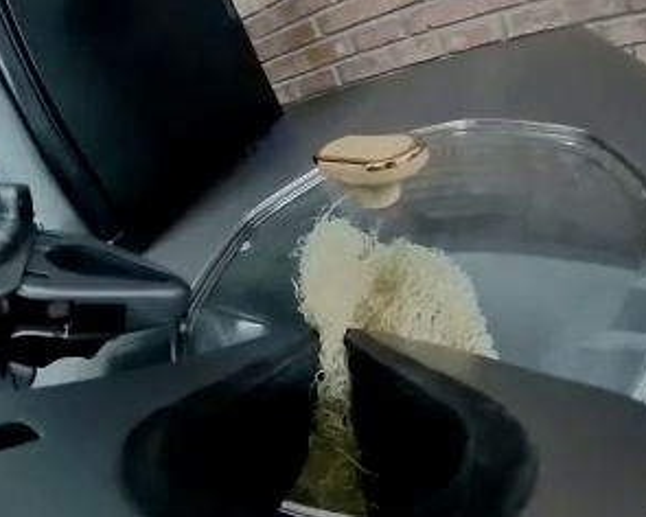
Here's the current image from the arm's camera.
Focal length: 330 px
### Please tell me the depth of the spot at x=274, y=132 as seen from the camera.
That's 57.4 centimeters.

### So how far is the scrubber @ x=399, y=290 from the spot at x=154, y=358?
Approximately 18.2 centimeters.

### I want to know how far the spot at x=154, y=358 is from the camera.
Depth: 21.9 centimeters.

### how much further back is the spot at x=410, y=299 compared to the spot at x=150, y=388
Around 4.8 centimeters deeper.

